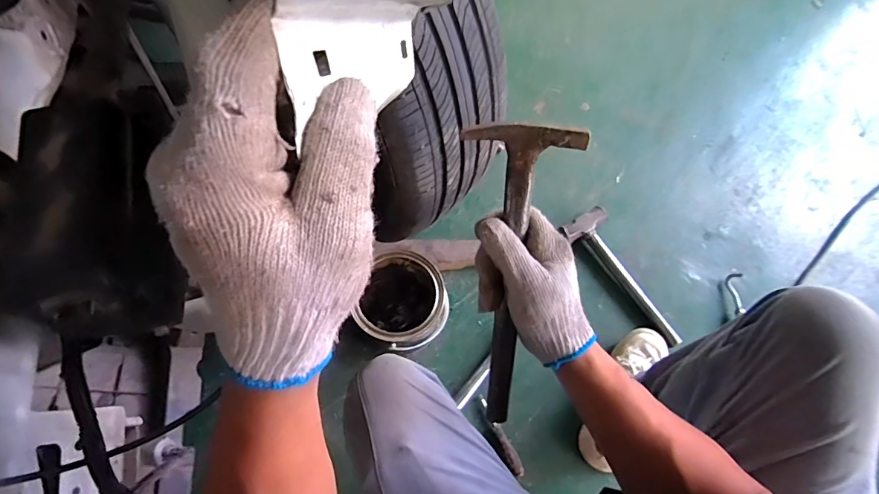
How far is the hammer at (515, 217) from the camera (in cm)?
40.8
